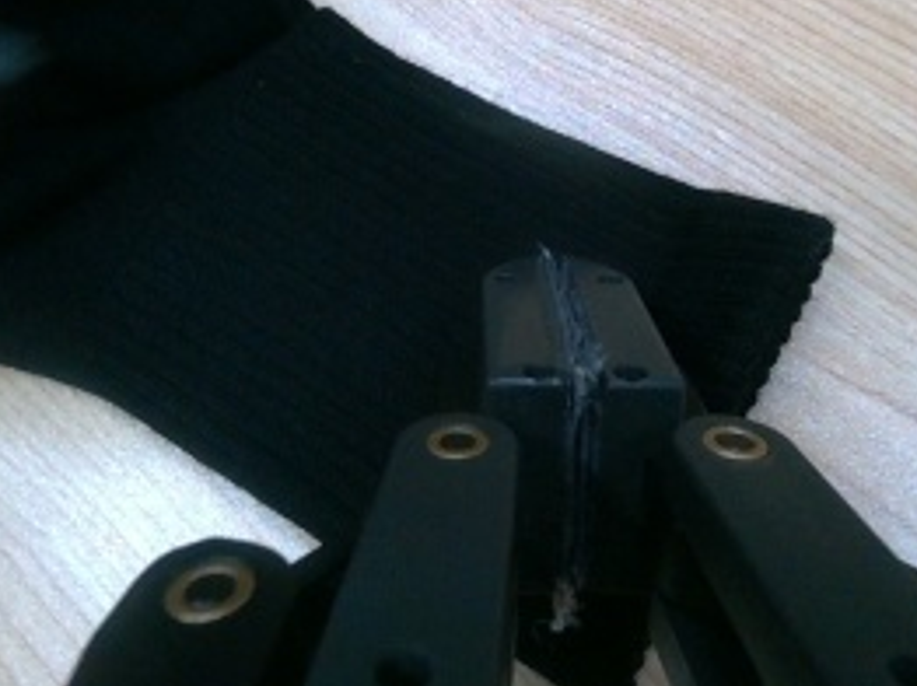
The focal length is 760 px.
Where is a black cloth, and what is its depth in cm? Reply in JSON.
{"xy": [243, 211], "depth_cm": 10.9}
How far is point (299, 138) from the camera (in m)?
0.115
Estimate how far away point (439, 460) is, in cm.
6.8
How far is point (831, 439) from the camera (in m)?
0.108
